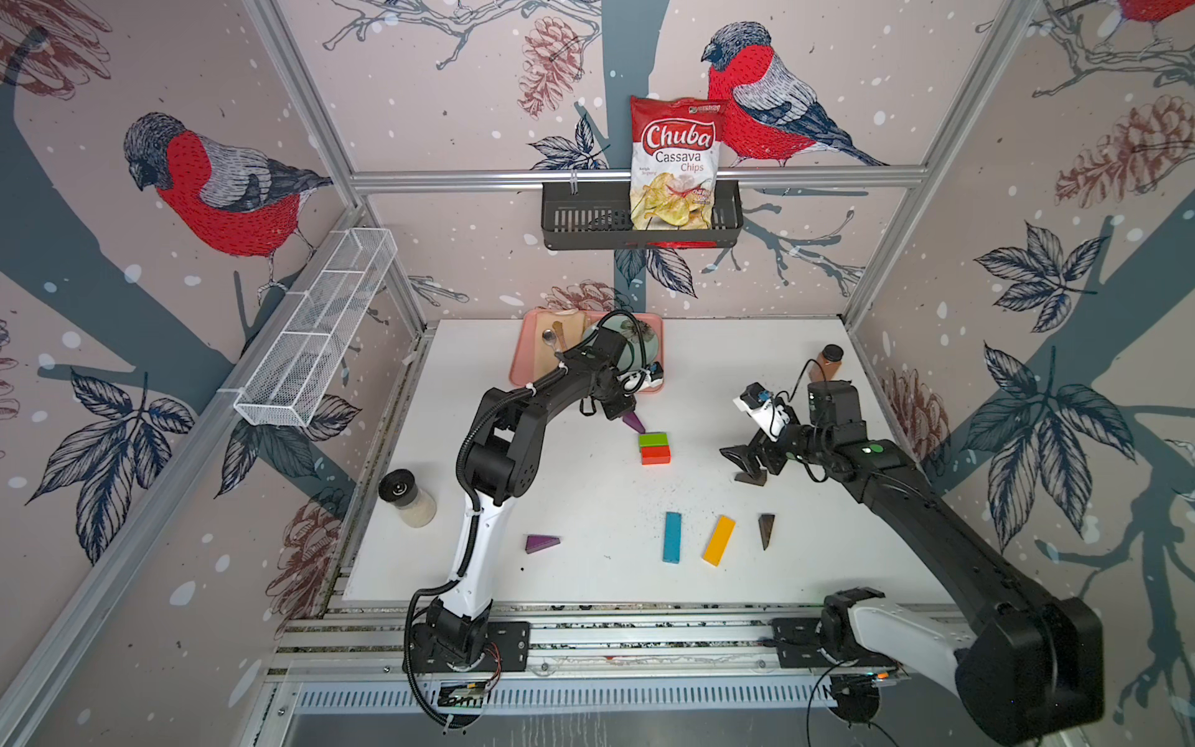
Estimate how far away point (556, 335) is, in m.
1.19
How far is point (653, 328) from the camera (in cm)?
119.8
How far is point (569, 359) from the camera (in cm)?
77.9
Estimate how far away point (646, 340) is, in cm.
116.4
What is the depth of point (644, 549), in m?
0.84
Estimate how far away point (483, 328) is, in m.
1.23
